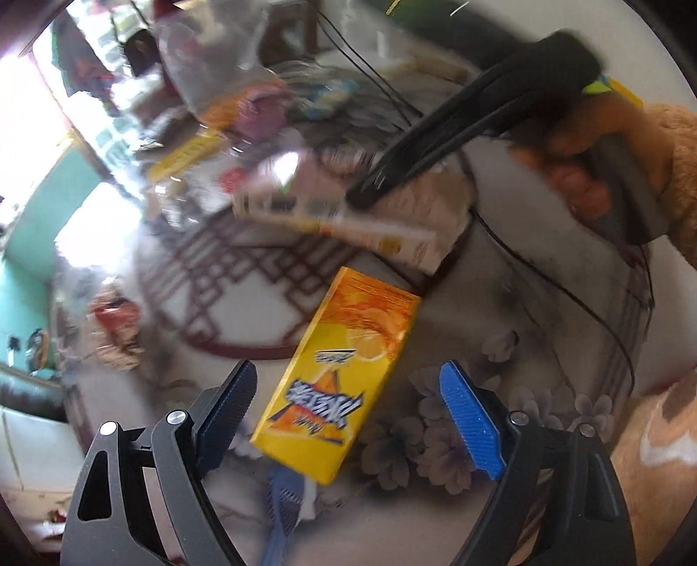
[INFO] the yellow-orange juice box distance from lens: 162 mm
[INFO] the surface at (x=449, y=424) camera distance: 175 mm
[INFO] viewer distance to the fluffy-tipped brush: Not in the image
